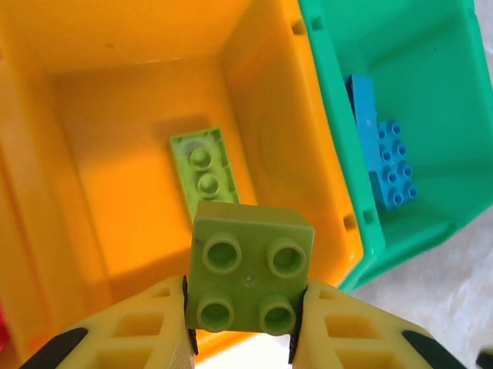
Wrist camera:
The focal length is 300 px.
The green brick @ (252, 250): how wide?
Answer:
31 mm
From the green brick @ (252, 250), how far is the orange bin @ (105, 78)?
a: 142 mm b: 88 mm c: 231 mm
Answer:
a
Camera-to-orange bin range?
a: 304 mm b: 1002 mm c: 552 mm d: 168 mm
Answer:
d
